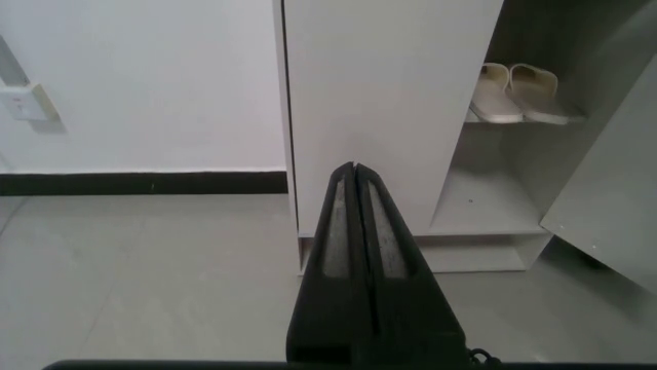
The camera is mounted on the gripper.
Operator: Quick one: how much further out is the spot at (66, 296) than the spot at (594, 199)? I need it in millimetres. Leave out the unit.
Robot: 131
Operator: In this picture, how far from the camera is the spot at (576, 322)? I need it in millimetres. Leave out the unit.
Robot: 644
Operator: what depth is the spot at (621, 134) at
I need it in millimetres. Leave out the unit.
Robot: 463
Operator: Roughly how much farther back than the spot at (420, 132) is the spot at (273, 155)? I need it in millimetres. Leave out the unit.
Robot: 346
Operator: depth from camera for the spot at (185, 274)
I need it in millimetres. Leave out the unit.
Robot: 693
